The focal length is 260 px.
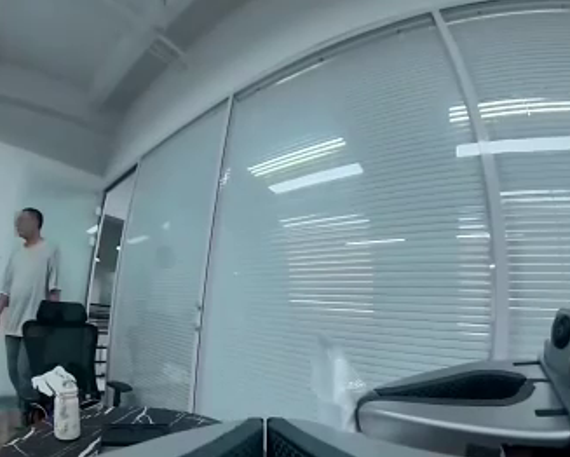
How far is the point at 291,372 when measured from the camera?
80.0 cm

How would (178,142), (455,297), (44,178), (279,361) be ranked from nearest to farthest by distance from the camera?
(455,297) → (279,361) → (178,142) → (44,178)

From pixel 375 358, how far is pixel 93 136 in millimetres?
3542

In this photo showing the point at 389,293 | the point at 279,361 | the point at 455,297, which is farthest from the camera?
the point at 279,361

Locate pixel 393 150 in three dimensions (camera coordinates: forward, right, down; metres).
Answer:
(0.891, 0.366, -0.273)

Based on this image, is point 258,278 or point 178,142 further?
point 178,142

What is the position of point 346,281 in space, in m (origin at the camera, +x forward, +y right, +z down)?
(0.823, 0.197, 0.165)

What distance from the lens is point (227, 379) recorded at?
928 mm

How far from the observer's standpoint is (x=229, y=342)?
3.221ft

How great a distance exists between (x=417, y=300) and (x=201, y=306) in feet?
2.894

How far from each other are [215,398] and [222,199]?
0.928 metres

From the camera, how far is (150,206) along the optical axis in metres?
1.733

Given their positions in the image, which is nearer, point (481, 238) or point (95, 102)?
point (481, 238)

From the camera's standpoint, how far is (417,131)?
2.833 feet

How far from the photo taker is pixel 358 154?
960 mm

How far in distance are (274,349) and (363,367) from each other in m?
0.326

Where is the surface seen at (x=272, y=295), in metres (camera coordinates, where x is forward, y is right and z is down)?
(0.949, -0.044, 0.247)

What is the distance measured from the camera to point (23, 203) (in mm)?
1912

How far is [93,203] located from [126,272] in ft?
4.715

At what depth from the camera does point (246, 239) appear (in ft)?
3.654

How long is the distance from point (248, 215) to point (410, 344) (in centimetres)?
80.7

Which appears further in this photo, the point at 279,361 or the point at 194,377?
the point at 194,377

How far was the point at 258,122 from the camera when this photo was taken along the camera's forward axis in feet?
4.389
